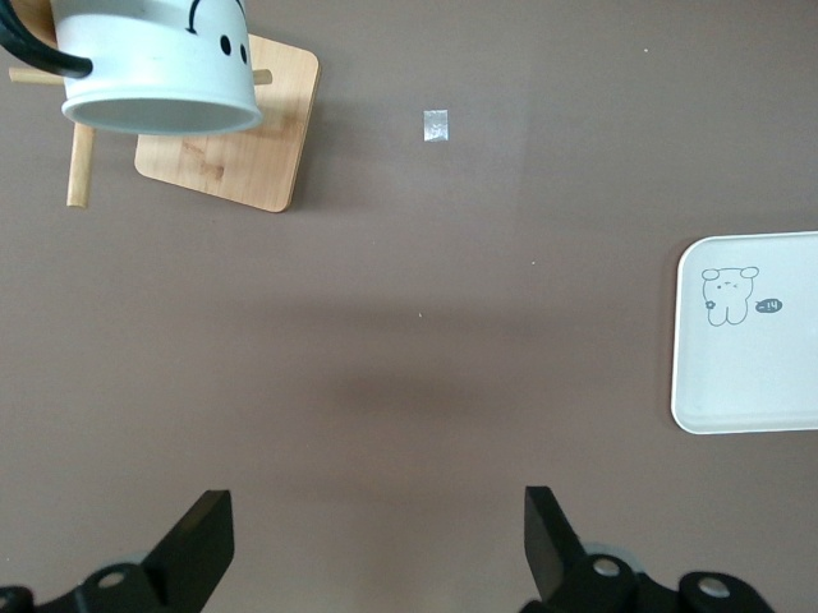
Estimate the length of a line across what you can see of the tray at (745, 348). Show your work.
True size ≈ 21.6 cm
Edges: (744, 236), (744, 431)
Size in pixels = 431 − 236 = 195 px
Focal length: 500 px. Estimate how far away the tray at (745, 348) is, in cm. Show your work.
Depth = focal length × true size ÷ size in pixels = 500 × 21.6 ÷ 195 = 55.4 cm
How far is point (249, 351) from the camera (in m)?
0.546
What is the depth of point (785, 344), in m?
0.532
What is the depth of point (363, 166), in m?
0.506
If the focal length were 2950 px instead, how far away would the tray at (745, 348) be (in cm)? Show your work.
Depth = focal length × true size ÷ size in pixels = 2950 × 21.6 ÷ 195 = 326.8 cm
